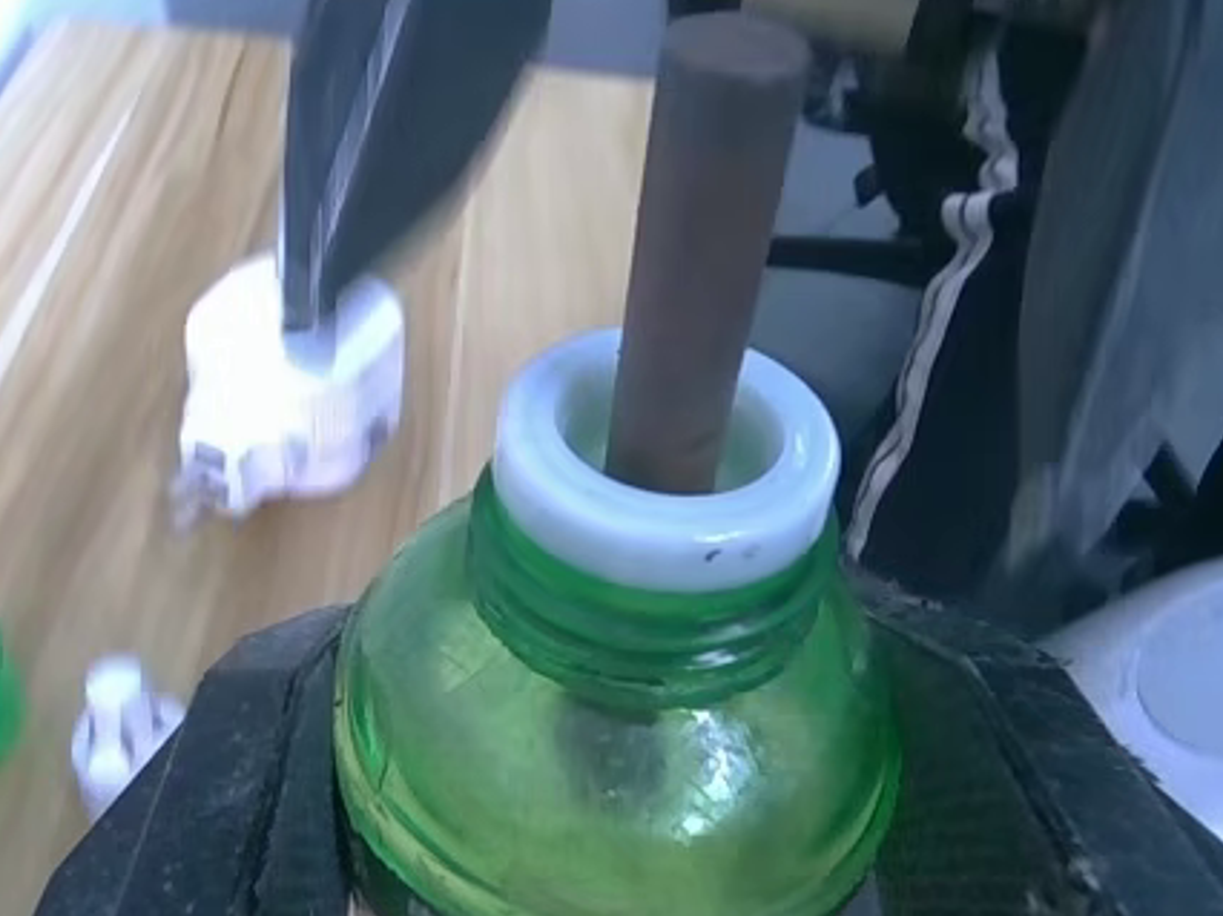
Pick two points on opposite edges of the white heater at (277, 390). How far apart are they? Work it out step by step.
Physical span ≈ 6.0 cm
Endpoints: (187, 385), (399, 397)
Span in pixels = sqrt((399 - 187)^2 + (397 - 385)^2) = 212 px
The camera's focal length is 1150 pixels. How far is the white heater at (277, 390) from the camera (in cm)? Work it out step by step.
Distance from the camera = focal length * physical span / span in pixels = 1150 * 6.0 / 212 = 32.5 cm
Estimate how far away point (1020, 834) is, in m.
0.065
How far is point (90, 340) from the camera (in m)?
0.363
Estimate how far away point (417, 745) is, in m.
0.075
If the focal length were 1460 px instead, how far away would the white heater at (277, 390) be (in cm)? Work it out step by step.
Distance from the camera = focal length * physical span / span in pixels = 1460 * 6.0 / 212 = 41.3 cm
